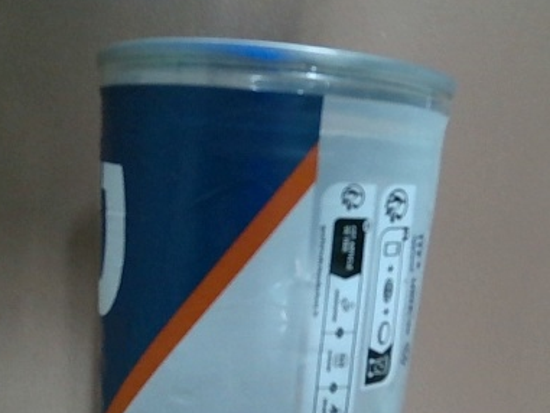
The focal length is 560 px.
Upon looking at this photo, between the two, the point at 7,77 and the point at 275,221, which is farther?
the point at 7,77

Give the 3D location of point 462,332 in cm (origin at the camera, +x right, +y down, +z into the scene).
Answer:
(8.2, 5.5, 23.9)

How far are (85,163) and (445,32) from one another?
153mm

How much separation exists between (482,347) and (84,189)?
17.9 centimetres

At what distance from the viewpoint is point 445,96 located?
0.432 ft

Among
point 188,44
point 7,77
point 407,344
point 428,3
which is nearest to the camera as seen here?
point 188,44

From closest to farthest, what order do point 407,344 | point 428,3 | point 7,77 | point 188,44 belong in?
point 188,44 → point 407,344 → point 7,77 → point 428,3

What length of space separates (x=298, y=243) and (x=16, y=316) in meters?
0.149

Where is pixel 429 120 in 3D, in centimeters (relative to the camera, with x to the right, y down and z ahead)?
(2.9, -1.6, 10.7)

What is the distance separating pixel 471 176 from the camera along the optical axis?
23.9cm

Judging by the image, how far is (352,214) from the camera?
3.88 inches

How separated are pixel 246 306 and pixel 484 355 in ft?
0.594

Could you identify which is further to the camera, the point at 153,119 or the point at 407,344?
the point at 407,344

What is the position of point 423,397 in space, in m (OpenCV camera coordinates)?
(0.064, 0.083, 0.235)

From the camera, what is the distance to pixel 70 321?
0.678 feet

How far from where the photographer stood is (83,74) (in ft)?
0.688

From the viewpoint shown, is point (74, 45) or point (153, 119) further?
point (74, 45)

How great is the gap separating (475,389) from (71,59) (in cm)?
21.3

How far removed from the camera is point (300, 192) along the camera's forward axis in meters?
0.095

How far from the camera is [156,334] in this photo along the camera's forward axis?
0.100 meters

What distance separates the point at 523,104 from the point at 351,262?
0.180 m

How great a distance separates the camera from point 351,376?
0.101 metres

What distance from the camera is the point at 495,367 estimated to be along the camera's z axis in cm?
24.1
